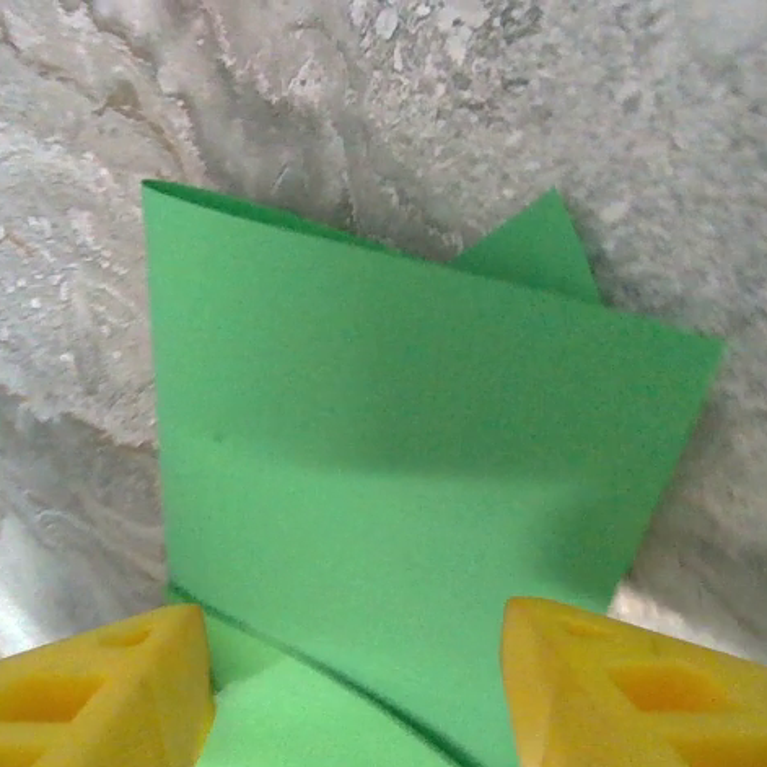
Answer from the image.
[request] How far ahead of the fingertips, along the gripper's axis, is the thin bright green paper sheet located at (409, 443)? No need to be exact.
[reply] roughly 0.03 m
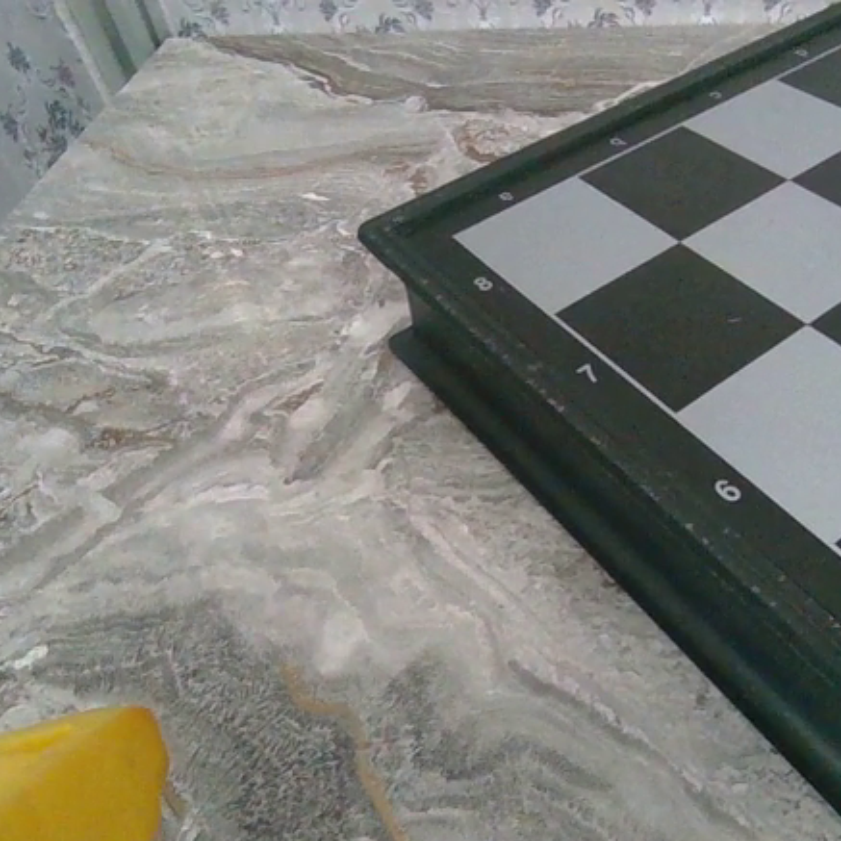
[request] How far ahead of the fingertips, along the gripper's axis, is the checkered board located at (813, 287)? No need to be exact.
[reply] roughly 0.11 m
